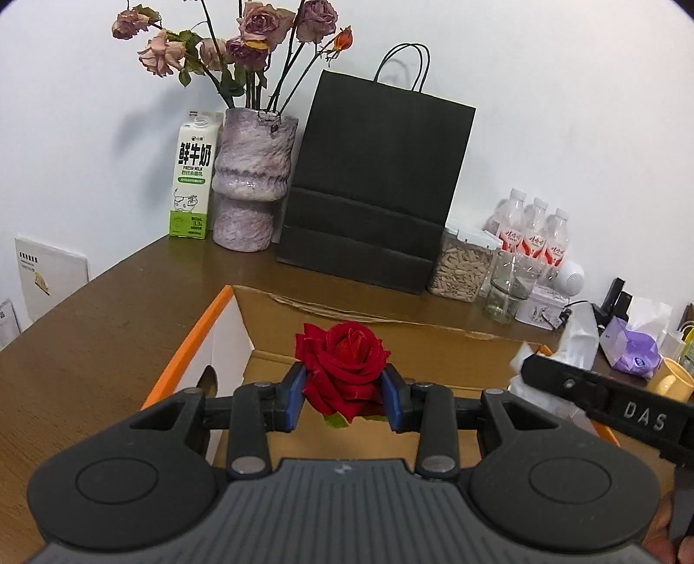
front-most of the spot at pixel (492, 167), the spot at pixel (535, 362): The spot at pixel (535, 362).
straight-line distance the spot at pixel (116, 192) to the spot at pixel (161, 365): 606 millimeters.
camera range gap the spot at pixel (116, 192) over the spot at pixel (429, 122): 170 millimeters.
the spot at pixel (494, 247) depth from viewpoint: 521 millimeters.
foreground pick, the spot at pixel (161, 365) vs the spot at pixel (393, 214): The spot at pixel (161, 365).
